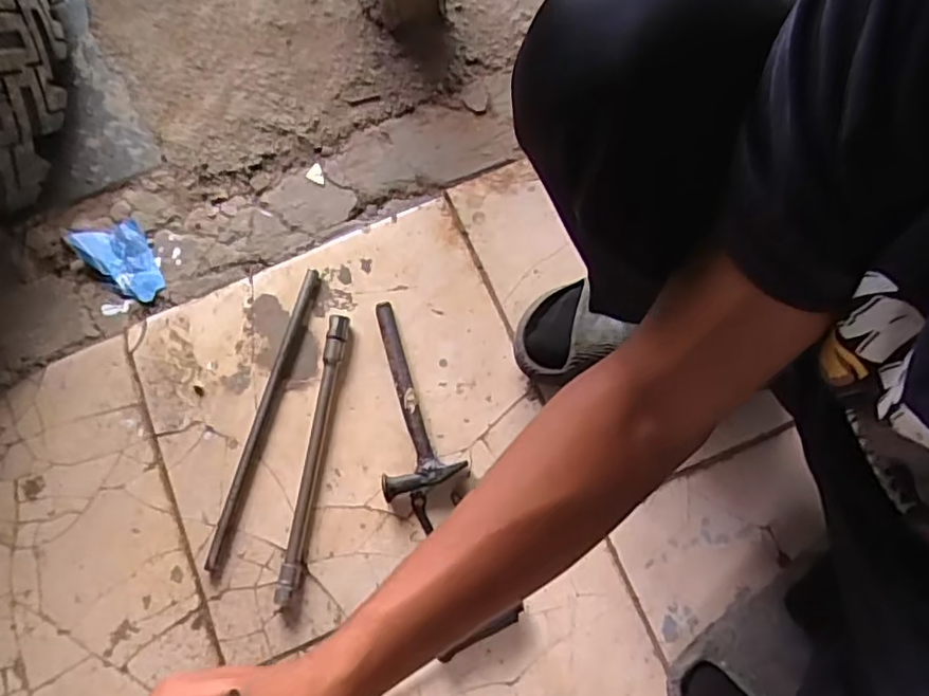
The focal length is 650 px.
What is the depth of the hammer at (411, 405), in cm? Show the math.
Edges: (376, 304), (456, 473)
Real size across the view ≈ 19.7 cm
Size in the image = √((456 − 376)² + (473 − 304)²) = 187 px
Distance = focal length × real size / size in the image = 650 × 19.7 / 187 = 68.5 cm
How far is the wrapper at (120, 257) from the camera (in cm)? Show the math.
Edges: (83, 230), (150, 303)
Real size across the view ≈ 11.7 cm
Size in the image = √((150 − 83)² + (303 − 230)²) = 99 px
Distance = focal length × real size / size in the image = 650 × 11.7 / 99 = 76.8 cm
